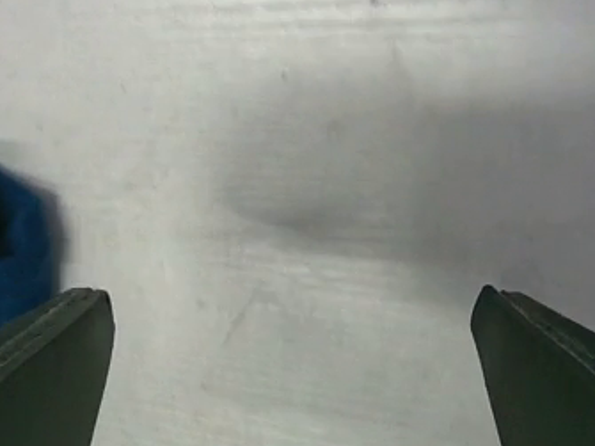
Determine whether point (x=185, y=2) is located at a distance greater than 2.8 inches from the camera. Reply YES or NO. YES
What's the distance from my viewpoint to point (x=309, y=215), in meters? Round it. I'd estimate 0.17 meters.
